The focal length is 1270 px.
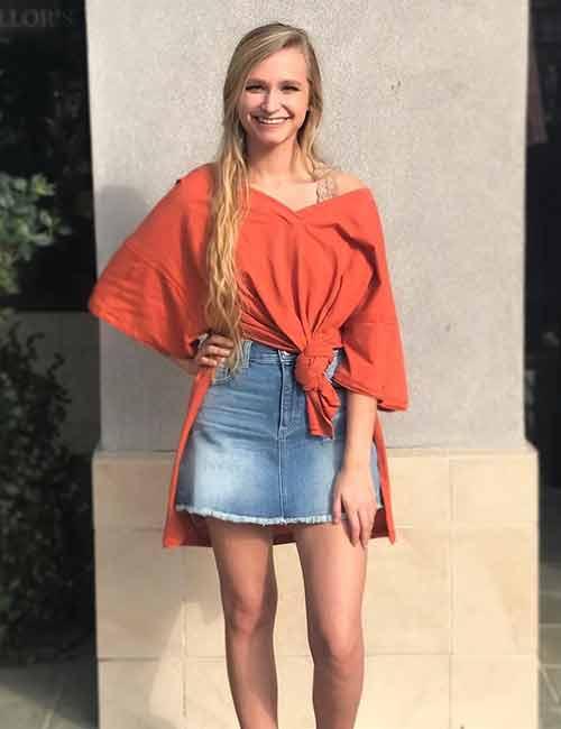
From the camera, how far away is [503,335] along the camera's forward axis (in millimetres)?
3807

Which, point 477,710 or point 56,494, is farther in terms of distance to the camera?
point 56,494

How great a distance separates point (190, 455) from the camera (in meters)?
3.15

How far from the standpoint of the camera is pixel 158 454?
3.86 m

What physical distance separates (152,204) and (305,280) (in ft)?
3.07

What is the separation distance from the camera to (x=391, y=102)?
372cm

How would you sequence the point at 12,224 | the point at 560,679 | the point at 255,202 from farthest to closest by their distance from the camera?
the point at 560,679
the point at 12,224
the point at 255,202

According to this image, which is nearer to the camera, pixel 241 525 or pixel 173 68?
pixel 241 525

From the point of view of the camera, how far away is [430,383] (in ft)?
12.6

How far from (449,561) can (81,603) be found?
63.5 inches

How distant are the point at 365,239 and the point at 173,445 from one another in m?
1.15

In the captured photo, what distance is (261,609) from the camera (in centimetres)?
322

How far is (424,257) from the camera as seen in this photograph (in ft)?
12.4

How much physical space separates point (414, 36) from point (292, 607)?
174 cm

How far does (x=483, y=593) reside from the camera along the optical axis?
384 cm

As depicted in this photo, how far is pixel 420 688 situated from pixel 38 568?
1.47 metres

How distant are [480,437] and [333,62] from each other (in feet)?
3.93

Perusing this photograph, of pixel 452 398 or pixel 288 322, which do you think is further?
pixel 452 398

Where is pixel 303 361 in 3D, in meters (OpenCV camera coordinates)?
(0.05, -0.01, 3.00)

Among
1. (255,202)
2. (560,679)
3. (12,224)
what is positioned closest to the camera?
(255,202)

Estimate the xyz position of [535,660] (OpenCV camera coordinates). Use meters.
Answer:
(0.78, 0.90, 3.88)

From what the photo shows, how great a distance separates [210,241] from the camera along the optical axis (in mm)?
2992

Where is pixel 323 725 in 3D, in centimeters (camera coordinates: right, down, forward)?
(11, 90, 319)
